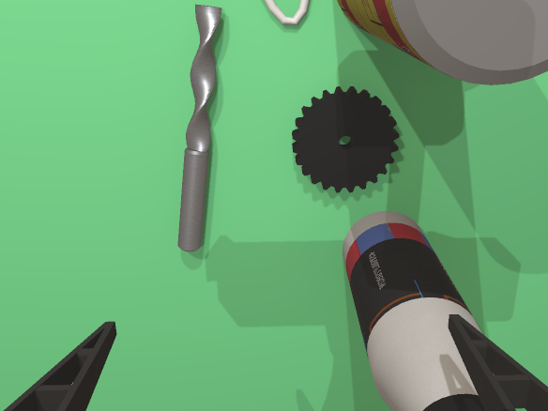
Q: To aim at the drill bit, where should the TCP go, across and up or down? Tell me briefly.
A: The offset is 3.8 centimetres left and 2.8 centimetres up.
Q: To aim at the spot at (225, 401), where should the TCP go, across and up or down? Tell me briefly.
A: The offset is 3.3 centimetres left and 13.8 centimetres down.
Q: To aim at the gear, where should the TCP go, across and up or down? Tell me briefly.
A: The offset is 2.7 centimetres right and 3.3 centimetres up.
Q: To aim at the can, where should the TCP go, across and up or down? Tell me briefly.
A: The offset is 4.1 centimetres right and 8.6 centimetres up.
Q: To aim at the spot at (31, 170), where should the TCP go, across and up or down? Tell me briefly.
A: The offset is 12.3 centimetres left and 0.8 centimetres up.
